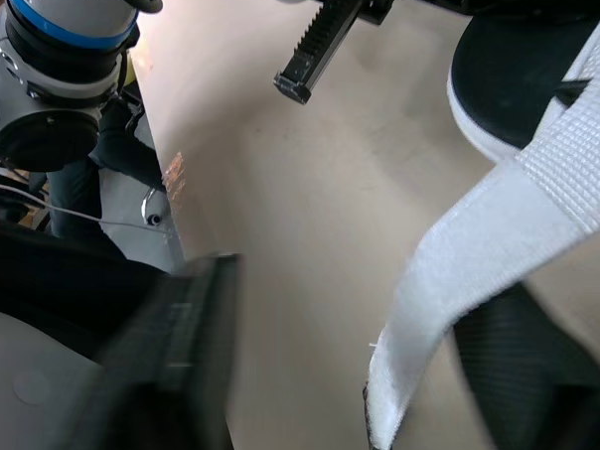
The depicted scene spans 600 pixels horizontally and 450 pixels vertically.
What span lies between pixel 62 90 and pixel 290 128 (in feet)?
0.45

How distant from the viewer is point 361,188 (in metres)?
0.16

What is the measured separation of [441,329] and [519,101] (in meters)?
0.07

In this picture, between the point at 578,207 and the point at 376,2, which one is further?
the point at 376,2

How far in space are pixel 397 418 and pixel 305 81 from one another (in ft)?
0.35

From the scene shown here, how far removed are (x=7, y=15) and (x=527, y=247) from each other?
0.25m

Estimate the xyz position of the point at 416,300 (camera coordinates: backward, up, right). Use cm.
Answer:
(-7.8, -1.5, 2.3)

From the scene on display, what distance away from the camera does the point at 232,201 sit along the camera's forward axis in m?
0.21

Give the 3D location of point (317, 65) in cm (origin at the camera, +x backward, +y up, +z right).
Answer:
(-13.4, 5.5, 0.6)

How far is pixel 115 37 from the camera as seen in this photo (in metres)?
0.20

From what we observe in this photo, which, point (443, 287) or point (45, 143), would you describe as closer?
point (443, 287)

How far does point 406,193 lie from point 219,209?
0.367 ft

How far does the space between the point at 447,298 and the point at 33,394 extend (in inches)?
8.62

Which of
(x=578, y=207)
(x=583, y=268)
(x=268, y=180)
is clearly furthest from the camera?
(x=268, y=180)

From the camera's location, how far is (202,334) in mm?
65

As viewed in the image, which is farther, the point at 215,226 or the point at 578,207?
the point at 215,226

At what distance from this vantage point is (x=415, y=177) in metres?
0.14

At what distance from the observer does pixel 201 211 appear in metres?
0.23

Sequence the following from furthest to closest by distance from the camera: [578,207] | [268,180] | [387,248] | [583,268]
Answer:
[268,180] → [387,248] → [583,268] → [578,207]

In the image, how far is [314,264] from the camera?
6.22 inches

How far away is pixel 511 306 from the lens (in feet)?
0.23

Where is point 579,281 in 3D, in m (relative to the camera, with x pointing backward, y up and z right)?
(-0.094, -0.014, 0.068)

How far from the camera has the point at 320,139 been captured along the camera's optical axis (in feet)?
0.61
